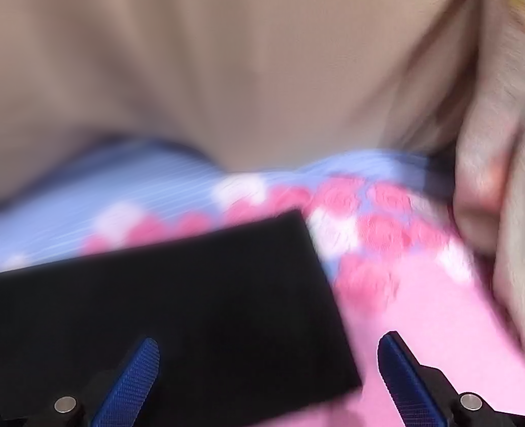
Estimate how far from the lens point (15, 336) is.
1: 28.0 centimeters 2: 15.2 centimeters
2
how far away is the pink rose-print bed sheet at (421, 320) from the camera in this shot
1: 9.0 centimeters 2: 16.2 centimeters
2
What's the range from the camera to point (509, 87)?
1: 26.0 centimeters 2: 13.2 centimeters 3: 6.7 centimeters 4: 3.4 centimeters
2
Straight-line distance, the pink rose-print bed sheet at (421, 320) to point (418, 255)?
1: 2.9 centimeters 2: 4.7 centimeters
2
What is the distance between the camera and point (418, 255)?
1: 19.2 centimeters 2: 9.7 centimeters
1
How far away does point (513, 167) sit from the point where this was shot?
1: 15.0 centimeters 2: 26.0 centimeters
1
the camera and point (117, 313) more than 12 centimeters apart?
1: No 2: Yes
2
